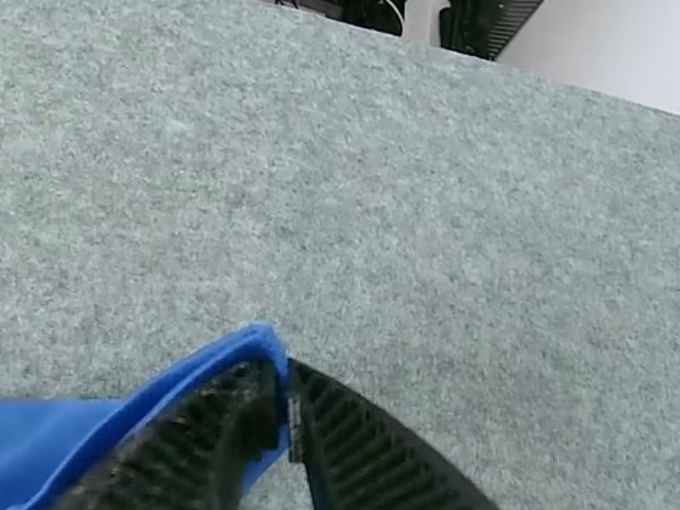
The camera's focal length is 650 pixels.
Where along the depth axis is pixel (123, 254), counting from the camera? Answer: about 0.331 m
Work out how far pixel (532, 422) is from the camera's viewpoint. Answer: about 0.347 m
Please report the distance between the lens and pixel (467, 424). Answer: about 0.339 m
